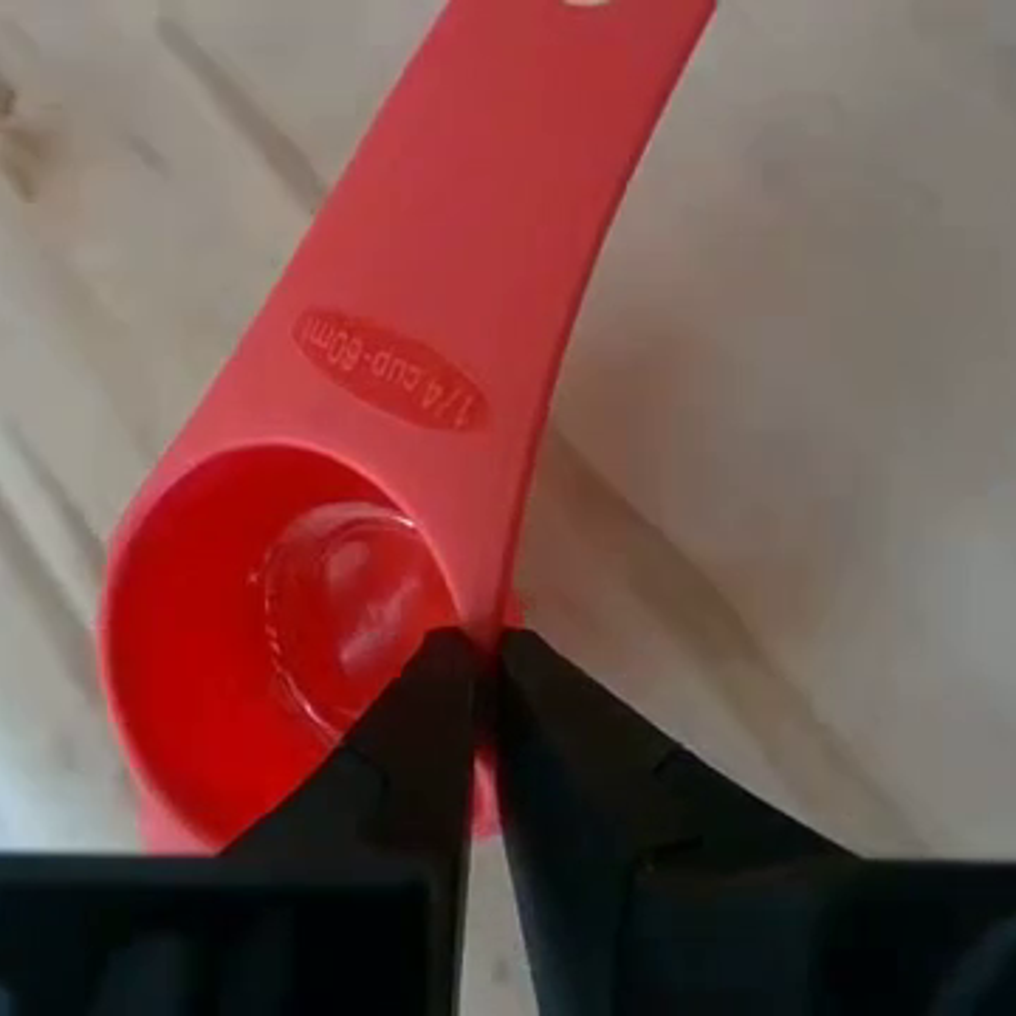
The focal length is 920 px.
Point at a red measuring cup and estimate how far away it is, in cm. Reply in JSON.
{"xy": [317, 534], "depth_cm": 12.6}
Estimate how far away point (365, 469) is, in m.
0.10
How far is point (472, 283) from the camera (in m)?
0.10
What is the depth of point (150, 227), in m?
0.18
